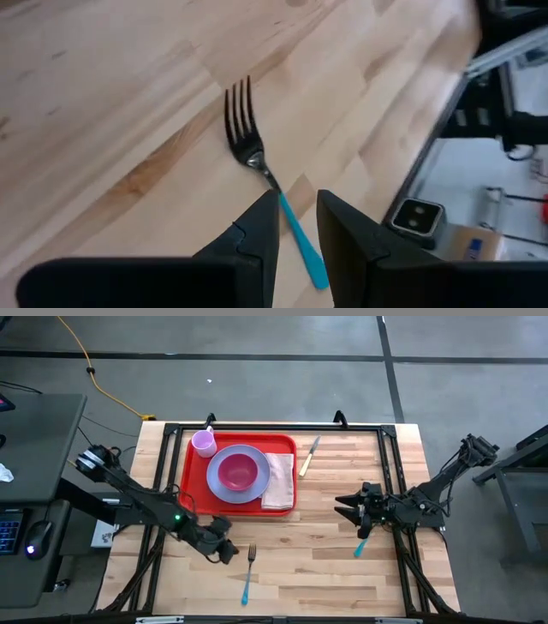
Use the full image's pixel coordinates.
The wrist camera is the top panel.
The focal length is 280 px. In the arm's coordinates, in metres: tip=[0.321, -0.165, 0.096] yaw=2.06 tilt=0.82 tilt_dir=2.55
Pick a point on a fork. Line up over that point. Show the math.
Fork: pixel (256, 163)
Where the gripper would land: (193, 186)
Gap right in the image ≈ 0.045 m
Gap up in the image ≈ 0.015 m
Image right, in the arm's axes = (cos(yaw), sin(yaw)) = (cos(2.06), sin(2.06)) = (-0.470, 0.883)
Image up, in the arm's axes = (-sin(yaw), cos(yaw)) = (-0.883, -0.470)
Move = gap right · image right + gap up · image up = 0.045 · (-0.470, 0.883) + 0.015 · (-0.883, -0.470) = (-0.034, 0.033) m
Target = tip + move = (0.321, -0.165) + (-0.034, 0.033) = (0.287, -0.132) m
Length of the move = √((-0.034)² + 0.033²) = 0.047 m
Lined up already (within 0.02 m)? 0.047 ≥ 0.02, so no
